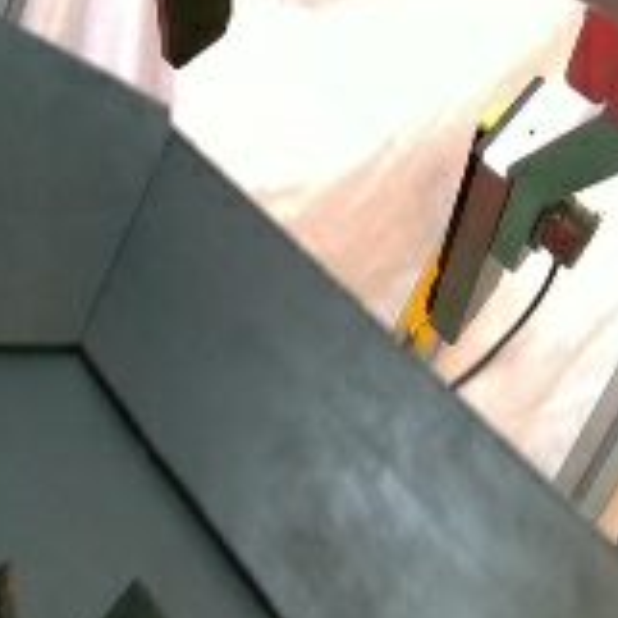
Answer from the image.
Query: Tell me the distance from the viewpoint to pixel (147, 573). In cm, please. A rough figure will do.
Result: 39 cm from the camera.
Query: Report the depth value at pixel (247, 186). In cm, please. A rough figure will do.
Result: 70 cm from the camera.
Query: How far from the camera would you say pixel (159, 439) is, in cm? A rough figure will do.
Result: 48 cm from the camera.
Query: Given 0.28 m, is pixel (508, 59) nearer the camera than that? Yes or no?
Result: no
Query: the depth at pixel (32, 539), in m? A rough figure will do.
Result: 0.35 m, roughly.
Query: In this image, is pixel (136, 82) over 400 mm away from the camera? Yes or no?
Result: yes
